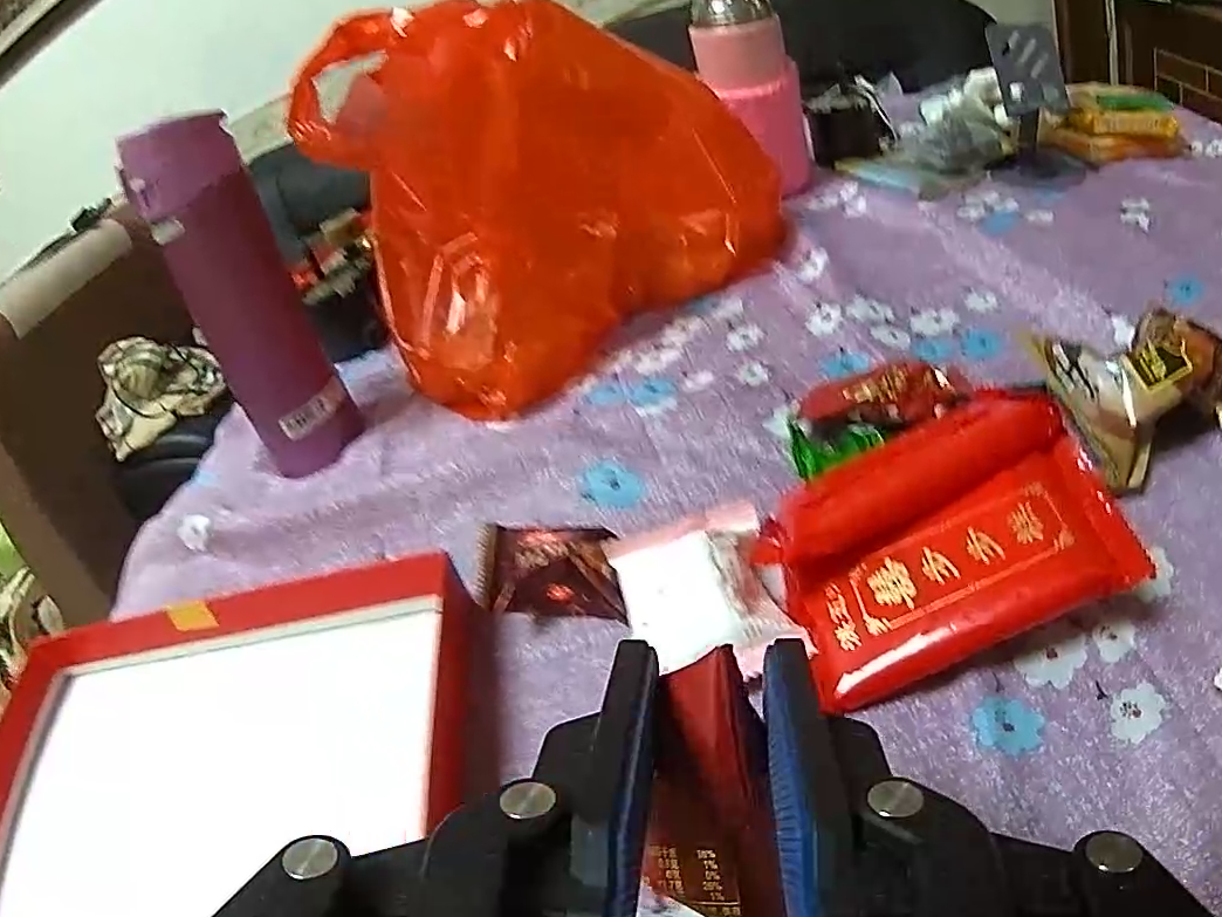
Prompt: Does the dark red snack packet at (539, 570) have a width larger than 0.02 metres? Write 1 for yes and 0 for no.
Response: 1

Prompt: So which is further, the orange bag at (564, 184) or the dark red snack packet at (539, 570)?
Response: It would be the orange bag.

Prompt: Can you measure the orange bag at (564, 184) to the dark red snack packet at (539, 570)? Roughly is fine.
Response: The distance is about 22 centimetres.

